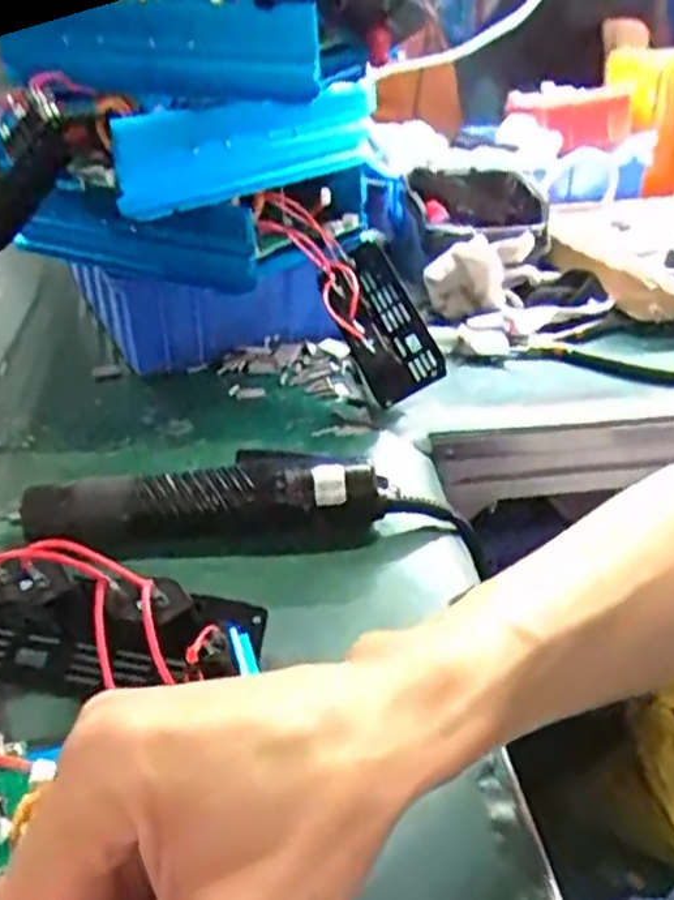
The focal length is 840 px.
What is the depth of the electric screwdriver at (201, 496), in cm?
47.0
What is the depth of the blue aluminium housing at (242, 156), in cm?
60.7
